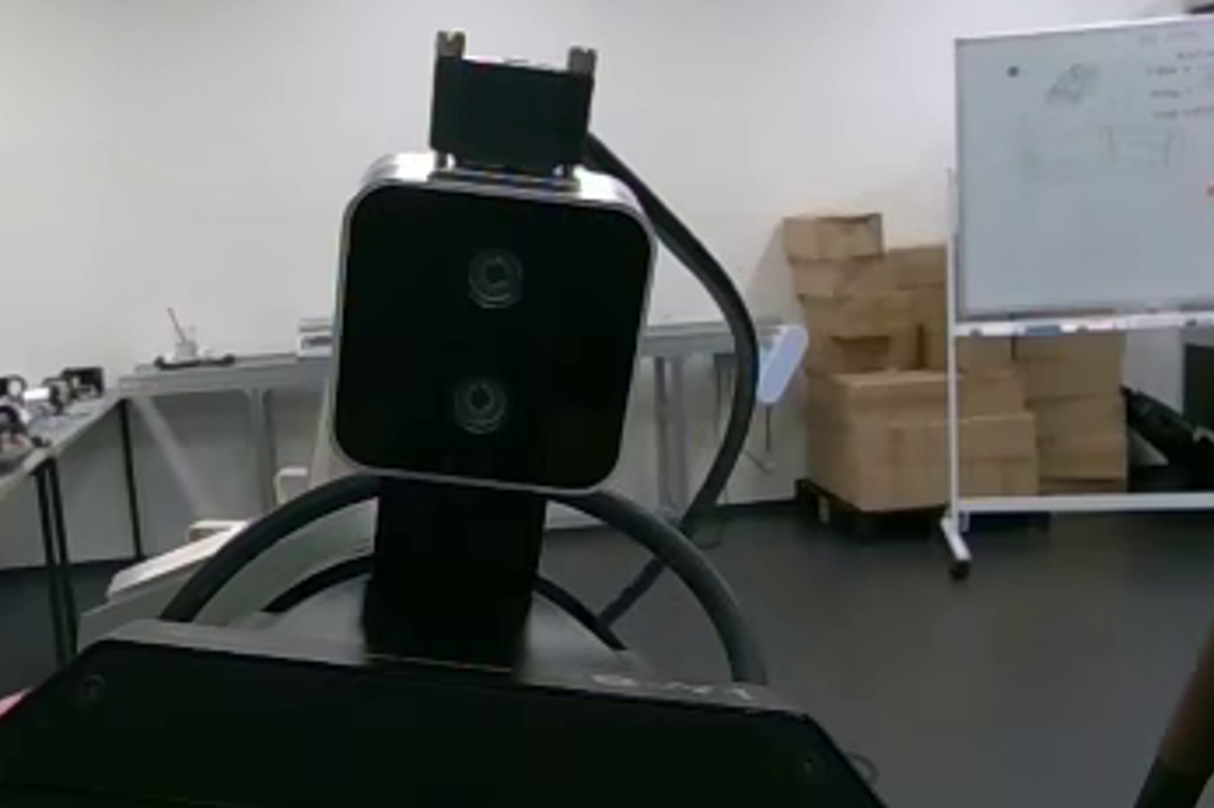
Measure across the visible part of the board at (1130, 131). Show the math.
Real size ≈ 88.6 cm
Opposite edges: (1125, 27), (1139, 310)
Size in the image = √((1139 - 1125)² + (310 - 27)²) = 283 px
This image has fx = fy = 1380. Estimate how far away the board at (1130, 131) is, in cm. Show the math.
Distance from the camera = focal length · real size / size in the image = 1380 · 88.6 / 283 = 432.0 cm
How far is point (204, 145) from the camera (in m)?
4.887
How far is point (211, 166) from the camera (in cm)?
489.6
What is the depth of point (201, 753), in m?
0.172
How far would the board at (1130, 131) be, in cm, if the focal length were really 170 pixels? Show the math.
Distance from the camera = focal length · real size / size in the image = 170 · 88.6 / 283 = 53.2 cm
